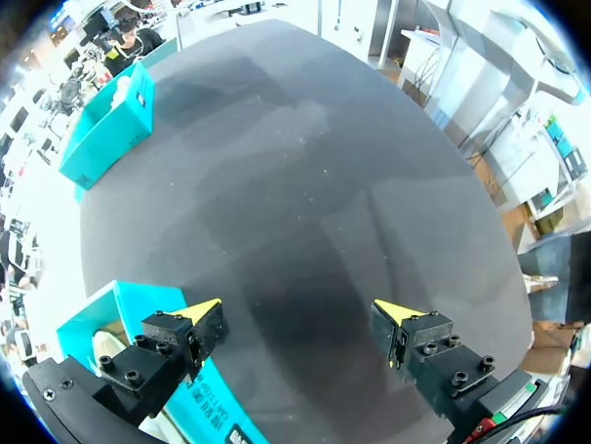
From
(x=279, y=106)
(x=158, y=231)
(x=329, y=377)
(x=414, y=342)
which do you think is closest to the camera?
(x=414, y=342)

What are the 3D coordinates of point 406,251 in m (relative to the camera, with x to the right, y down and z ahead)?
(0.176, 0.046, 0.293)

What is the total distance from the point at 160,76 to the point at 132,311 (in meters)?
0.856

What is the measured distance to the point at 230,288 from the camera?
0.288 m

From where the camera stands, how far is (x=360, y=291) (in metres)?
0.279

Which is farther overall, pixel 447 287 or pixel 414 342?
pixel 447 287

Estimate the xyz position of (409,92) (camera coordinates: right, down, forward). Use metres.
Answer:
(0.735, -0.850, 0.999)

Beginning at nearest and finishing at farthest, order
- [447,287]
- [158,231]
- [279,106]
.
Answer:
1. [447,287]
2. [158,231]
3. [279,106]

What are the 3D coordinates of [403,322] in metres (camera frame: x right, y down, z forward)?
(0.046, 0.043, 0.073)

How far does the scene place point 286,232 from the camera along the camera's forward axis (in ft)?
1.023

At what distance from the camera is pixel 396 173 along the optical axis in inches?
13.26

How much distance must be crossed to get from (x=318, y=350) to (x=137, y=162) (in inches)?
21.84

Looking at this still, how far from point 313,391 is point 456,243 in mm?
348

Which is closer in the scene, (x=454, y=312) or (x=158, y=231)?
(x=454, y=312)

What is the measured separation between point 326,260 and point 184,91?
0.610 m

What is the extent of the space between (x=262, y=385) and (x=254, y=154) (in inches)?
15.44

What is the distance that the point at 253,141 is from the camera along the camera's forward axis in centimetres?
37.3

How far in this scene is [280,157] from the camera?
35.6 cm

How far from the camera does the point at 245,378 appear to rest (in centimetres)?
24.2

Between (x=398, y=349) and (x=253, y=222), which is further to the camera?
(x=253, y=222)

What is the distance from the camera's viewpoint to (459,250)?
0.936 ft

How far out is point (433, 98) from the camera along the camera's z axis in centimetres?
59.4

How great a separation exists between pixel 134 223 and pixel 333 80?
570mm
